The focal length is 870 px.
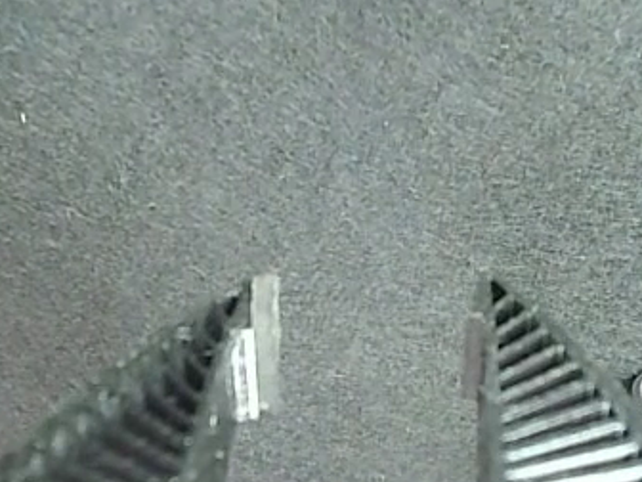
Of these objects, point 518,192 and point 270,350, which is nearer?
point 270,350

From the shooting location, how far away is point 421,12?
166 millimetres

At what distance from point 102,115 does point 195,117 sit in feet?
0.065

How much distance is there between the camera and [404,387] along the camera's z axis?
0.227m

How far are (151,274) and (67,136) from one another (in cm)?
4.0

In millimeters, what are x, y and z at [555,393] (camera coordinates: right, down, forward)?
(28, 18, 104)

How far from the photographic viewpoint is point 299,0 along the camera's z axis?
6.56 inches

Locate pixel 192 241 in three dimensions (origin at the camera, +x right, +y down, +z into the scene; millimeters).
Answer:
(-30, 0, 203)

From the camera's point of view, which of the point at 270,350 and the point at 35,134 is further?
the point at 35,134

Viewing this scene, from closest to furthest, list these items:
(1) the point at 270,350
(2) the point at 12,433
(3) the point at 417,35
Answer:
(1) the point at 270,350, (3) the point at 417,35, (2) the point at 12,433

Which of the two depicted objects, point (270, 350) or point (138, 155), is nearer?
point (270, 350)

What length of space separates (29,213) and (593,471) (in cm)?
14.7

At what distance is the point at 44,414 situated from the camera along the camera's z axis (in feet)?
0.791

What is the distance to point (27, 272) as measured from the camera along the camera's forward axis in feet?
0.694

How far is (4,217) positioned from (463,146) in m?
0.106

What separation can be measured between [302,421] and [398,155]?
0.284 ft

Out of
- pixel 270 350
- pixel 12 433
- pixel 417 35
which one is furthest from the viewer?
pixel 12 433

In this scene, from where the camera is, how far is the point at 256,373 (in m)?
0.121

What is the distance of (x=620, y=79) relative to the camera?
0.171 metres

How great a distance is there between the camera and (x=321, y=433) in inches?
9.41

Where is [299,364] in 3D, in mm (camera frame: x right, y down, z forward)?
(-6, 31, 224)

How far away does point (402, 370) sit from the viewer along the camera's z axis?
0.733 feet
